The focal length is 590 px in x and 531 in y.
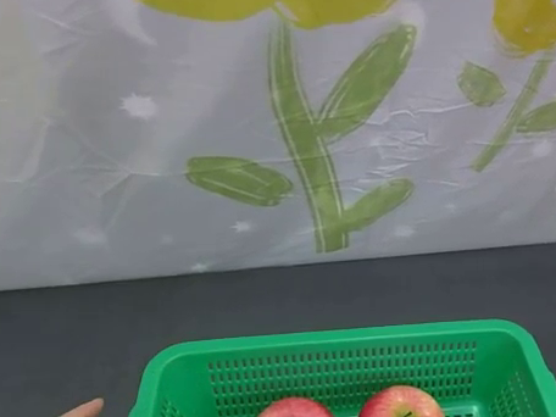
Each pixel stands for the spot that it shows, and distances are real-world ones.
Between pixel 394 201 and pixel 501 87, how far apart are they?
187 mm

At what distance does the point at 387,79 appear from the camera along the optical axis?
553 mm

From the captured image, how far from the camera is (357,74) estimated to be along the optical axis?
1.755 ft

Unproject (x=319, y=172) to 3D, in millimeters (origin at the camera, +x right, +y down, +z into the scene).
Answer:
(45, -43, 635)

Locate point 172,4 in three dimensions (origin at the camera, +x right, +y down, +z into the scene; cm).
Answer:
(-7.9, -17.4, 47.2)

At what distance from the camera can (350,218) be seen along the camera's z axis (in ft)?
2.27

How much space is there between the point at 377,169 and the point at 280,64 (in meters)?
0.19

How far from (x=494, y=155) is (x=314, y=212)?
0.716ft

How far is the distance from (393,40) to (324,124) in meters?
0.11

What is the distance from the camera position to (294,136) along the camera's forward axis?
1.914ft

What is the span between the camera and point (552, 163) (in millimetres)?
642

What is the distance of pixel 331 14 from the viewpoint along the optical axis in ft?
1.57

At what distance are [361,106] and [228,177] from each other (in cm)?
15.8

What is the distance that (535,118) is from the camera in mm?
587

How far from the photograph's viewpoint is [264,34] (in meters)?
0.48

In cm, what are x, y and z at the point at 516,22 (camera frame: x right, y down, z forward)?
(21.1, -18.5, 49.5)

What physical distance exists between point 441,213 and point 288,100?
10.43 inches

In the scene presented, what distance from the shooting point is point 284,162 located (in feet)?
2.01
